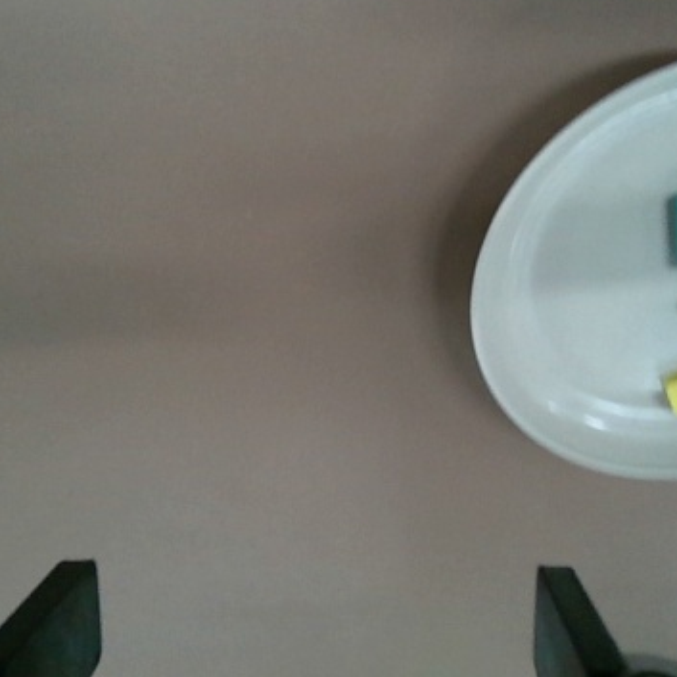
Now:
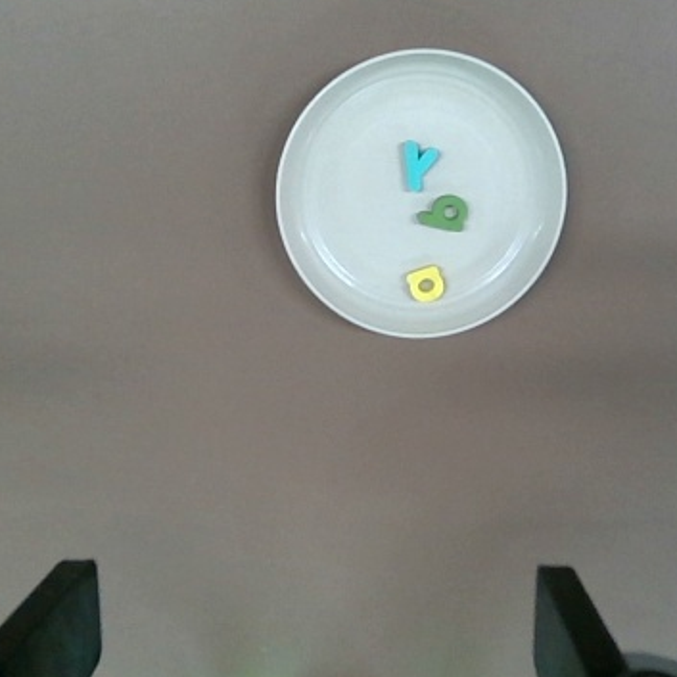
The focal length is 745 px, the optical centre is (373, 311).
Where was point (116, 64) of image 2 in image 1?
[178, 118]
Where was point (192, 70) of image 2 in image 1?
[309, 113]
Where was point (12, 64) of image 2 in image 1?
[6, 138]
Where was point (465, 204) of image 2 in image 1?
out of view
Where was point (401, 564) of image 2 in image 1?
out of view
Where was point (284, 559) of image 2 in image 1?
out of view
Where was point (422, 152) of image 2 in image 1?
out of view
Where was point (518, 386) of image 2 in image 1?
out of view
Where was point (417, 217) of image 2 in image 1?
out of view
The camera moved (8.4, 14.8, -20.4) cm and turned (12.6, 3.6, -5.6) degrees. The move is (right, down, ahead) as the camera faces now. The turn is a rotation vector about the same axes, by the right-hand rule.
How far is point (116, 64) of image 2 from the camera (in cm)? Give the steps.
Match in image 1: (178, 118)
Lens distortion: small
Corrected for the turn = (178, 118) rotated by (-12.6, -3.6, 5.6) degrees = (146, 264)
Shift in y = 264 - 64 = 200 px
Pixels from centre = 264 - 311 = -47 px
Depth = (focal length * move down - pixels from centre * move ahead) / shift = (745 * 14.8 - (-47) * (-20.4)) / 200 = (11026 - 958.8) / 200 = 10067.2 / 200 = 50.3 cm
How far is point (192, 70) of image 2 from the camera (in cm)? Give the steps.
Match in image 1: (309, 113)
Lens distortion: small
Corrected for the turn = (309, 113) rotated by (-12.6, -3.6, 5.6) degrees = (276, 273)
Shift in y = 273 - 70 = 203 px
Pixels from centre = 273 - 311 = -38 px
Depth = (focal length * move down - pixels from centre * move ahead) / shift = (745 * 14.8 - (-38) * (-20.4)) / 203 = (11026 - 775.2) / 203 = 10250.8 / 203 = 50.5 cm
